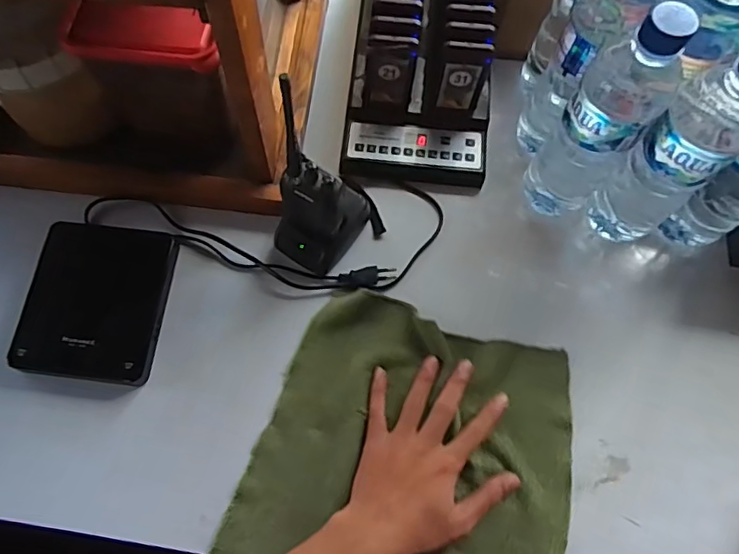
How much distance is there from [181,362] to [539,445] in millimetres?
326

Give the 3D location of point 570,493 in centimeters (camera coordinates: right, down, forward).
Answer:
(16.8, 18.2, 48.0)

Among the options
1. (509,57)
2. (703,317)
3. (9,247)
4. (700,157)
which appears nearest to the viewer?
(700,157)

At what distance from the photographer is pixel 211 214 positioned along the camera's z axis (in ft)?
1.866

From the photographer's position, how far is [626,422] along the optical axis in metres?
0.510

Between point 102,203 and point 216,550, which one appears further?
point 102,203

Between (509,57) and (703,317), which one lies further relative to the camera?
(509,57)

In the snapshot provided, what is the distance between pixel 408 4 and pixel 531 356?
0.346m

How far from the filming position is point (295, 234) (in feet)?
1.673

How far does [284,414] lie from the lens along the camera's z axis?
0.482m

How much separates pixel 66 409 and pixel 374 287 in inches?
11.70

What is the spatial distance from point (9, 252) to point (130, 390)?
0.589ft

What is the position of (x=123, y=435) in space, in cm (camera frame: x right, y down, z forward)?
(-22.0, 14.1, 47.4)

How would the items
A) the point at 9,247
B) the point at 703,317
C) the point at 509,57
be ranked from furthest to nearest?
1. the point at 509,57
2. the point at 703,317
3. the point at 9,247

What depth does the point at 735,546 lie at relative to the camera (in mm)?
475

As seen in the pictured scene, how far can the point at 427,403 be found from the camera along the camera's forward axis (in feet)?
1.600

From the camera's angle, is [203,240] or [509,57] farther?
[509,57]

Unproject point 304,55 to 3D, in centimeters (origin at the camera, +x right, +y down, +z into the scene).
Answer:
(-7.2, -24.0, 59.3)

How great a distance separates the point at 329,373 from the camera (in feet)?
1.631

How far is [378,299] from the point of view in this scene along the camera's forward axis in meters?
0.517

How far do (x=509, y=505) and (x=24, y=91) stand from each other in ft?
1.784

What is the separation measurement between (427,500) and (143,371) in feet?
0.877

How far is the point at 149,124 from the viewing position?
0.537m
